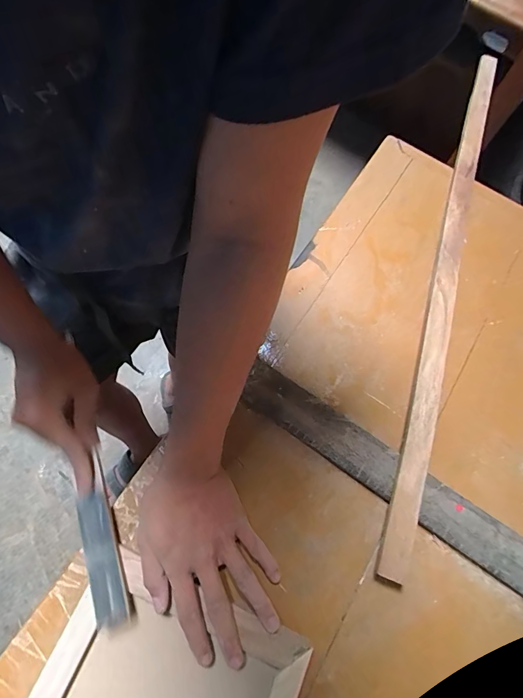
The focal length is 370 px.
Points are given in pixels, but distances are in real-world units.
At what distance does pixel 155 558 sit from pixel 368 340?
0.329 meters

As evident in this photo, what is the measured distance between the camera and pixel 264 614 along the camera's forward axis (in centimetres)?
34.3

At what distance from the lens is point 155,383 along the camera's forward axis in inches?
48.38

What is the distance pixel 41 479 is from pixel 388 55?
1279 millimetres

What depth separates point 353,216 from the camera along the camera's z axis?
1.747 ft

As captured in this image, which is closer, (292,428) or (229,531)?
(229,531)

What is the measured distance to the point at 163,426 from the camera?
1.167m

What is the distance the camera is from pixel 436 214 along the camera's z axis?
541 mm

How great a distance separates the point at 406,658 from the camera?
0.351 meters

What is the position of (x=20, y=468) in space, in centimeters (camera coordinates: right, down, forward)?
(-71.2, 35.4, 110.7)

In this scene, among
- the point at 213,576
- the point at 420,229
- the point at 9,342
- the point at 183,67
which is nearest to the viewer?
the point at 183,67

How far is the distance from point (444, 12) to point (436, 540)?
428mm

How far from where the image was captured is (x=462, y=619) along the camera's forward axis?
1.191 ft

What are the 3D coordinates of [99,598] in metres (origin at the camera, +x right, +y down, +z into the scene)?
(-0.144, 0.222, 0.334)

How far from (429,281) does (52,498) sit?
3.750ft

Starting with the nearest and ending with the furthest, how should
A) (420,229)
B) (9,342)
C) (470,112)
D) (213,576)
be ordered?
(213,576), (9,342), (420,229), (470,112)

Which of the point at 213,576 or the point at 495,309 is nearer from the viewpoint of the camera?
the point at 213,576

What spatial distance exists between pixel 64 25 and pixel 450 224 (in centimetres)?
51.6

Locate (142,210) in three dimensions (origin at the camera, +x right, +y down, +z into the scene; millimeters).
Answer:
(-83, -96, 260)

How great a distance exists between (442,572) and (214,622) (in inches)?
9.03

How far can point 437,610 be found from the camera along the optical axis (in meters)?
0.366

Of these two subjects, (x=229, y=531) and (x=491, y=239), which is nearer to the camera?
(x=229, y=531)

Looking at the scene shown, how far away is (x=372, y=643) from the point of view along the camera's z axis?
1.172 ft
